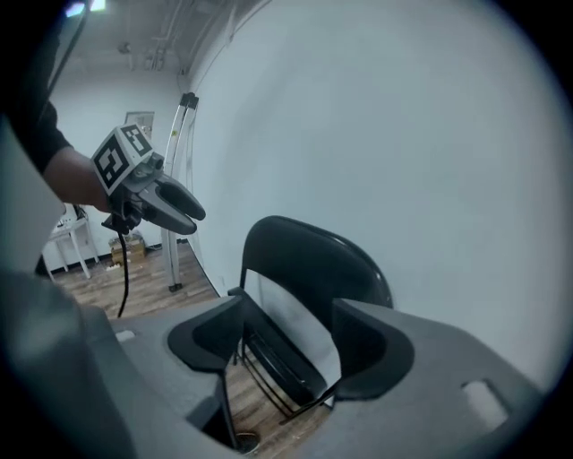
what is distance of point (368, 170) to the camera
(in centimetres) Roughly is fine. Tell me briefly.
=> The camera sees point (368, 170) at a depth of 18 centimetres.
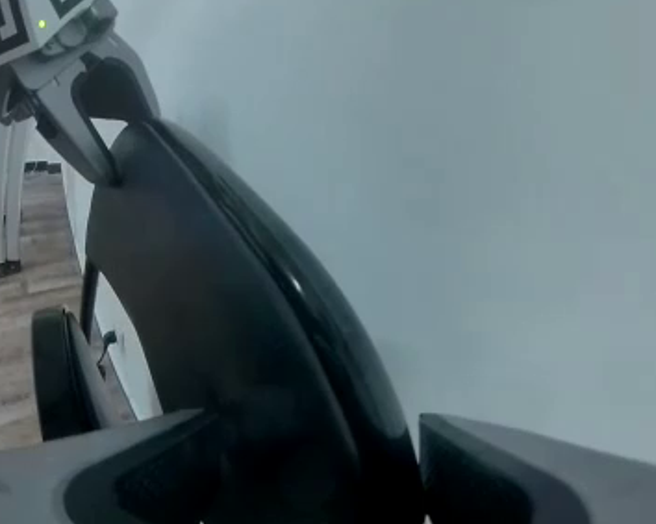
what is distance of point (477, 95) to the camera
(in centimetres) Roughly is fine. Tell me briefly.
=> The camera sees point (477, 95) at a depth of 10 centimetres.
